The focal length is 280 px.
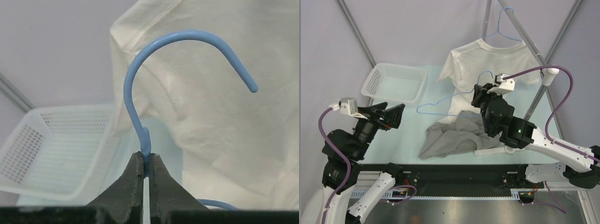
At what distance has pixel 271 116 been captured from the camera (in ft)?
1.37

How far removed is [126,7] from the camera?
0.65 meters

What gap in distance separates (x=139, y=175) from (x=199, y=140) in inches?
14.18

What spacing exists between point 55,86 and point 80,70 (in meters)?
0.11

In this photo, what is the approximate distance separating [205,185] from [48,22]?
0.53 metres

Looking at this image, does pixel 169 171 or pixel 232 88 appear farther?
pixel 169 171

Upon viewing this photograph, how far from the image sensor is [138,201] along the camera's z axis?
84 mm

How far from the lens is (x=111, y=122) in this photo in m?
0.66

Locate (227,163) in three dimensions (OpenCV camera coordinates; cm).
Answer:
(13.8, 9.1, 48.2)

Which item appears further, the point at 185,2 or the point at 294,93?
the point at 294,93

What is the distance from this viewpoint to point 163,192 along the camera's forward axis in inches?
3.49

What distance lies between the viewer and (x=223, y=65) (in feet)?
1.23

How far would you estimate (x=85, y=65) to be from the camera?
775 millimetres

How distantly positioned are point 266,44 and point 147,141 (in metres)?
0.27

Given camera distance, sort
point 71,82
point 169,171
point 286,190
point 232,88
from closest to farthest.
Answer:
point 232,88 < point 286,190 < point 169,171 < point 71,82

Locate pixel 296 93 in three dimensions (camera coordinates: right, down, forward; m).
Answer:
(0.216, -0.027, 0.403)

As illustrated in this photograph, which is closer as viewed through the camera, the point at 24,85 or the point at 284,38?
the point at 284,38

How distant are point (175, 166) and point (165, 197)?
1.817 feet

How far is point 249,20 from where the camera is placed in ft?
1.10

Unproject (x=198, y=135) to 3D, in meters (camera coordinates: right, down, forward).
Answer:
(0.081, 0.040, 0.451)

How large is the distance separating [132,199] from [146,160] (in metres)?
0.05

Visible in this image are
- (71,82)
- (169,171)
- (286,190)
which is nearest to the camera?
(286,190)

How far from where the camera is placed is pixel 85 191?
0.59 meters
